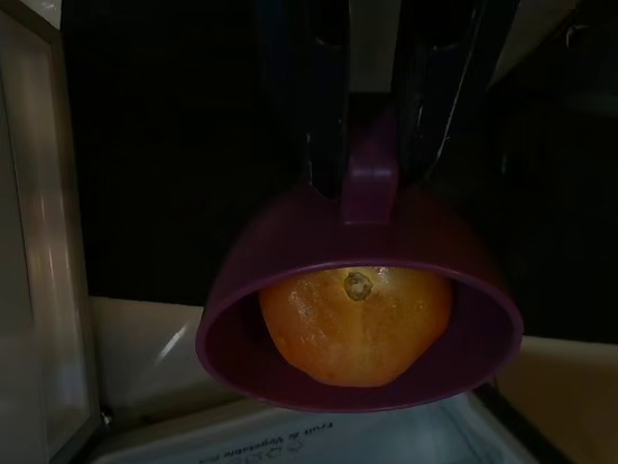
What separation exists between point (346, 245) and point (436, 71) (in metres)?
0.032

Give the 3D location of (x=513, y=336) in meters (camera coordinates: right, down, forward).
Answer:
(0.056, 0.028, 0.121)

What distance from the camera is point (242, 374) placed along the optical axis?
5.48 inches

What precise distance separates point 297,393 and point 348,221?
7.9 cm

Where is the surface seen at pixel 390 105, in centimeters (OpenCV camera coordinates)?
(1.6, -2.4, 8.6)

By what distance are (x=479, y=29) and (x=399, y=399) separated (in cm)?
11.3

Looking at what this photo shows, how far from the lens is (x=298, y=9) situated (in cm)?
5.9

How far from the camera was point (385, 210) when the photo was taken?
0.273 ft

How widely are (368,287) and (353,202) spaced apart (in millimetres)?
36

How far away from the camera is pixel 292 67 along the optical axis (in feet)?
0.214

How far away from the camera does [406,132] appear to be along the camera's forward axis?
0.245 feet

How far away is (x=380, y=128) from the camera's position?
0.082 m

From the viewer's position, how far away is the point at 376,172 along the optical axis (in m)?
0.078

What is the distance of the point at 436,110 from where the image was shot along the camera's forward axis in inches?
2.73

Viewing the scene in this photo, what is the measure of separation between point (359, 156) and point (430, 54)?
21mm

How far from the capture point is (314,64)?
0.209ft

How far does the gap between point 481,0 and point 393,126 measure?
0.089ft

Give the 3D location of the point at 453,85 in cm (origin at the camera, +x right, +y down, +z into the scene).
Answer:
(2.1, -2.1, 6.6)
